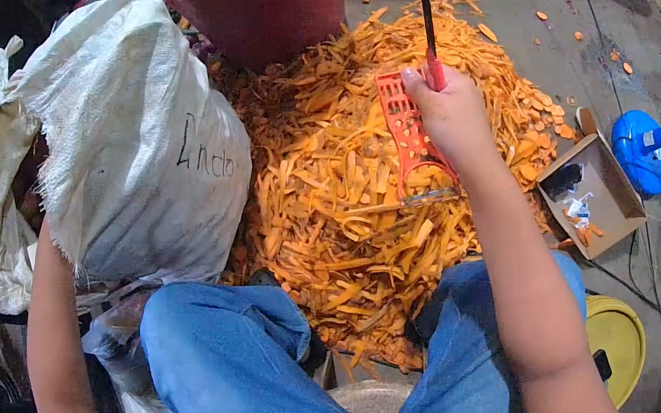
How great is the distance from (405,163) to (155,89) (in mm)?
321

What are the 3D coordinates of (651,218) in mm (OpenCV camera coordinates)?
(1002, 5, 657)

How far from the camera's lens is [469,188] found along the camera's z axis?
24.9cm

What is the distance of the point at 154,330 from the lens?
1.164 ft

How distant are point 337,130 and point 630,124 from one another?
918mm

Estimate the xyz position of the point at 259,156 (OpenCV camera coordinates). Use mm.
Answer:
(-181, -126, 807)

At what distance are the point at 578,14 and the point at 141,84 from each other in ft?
4.320

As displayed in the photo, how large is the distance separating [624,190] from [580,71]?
0.450 meters

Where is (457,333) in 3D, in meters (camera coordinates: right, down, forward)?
(0.158, 0.161, 0.369)

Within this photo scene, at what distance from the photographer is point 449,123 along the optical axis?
0.233 m

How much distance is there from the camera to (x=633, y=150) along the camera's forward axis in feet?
2.148

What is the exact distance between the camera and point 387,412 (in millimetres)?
455

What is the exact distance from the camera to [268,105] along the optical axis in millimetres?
820

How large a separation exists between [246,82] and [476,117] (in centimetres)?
75.2

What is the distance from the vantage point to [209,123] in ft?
1.645

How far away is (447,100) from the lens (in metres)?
0.234

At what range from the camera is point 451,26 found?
753 mm
